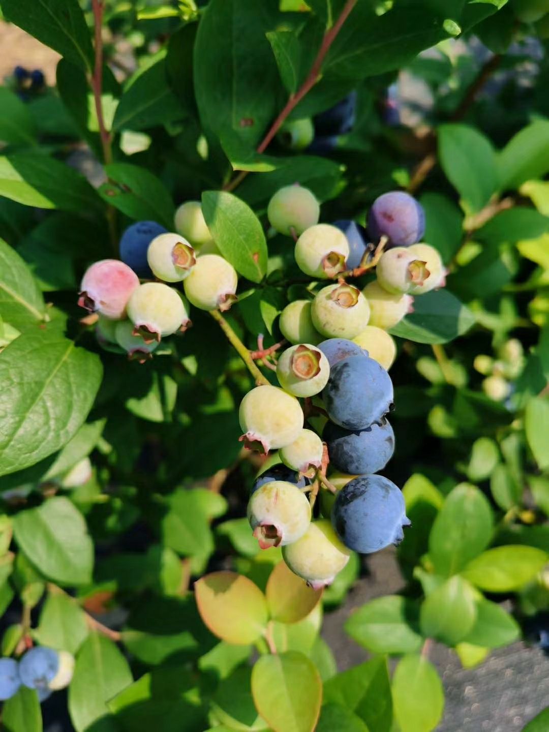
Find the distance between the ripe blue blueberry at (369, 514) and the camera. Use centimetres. Approximately 16.4 centimetres.
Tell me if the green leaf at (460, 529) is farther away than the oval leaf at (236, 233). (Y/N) Y.
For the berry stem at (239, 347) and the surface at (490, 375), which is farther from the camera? The surface at (490, 375).
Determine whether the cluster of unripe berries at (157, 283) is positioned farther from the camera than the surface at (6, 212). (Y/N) N.
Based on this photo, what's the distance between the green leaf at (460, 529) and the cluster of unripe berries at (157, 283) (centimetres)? Approximately 12.9 centimetres.
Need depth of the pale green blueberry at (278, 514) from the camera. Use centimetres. Approximately 16.2 centimetres.
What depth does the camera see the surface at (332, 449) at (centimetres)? Approximately 17.4 centimetres.
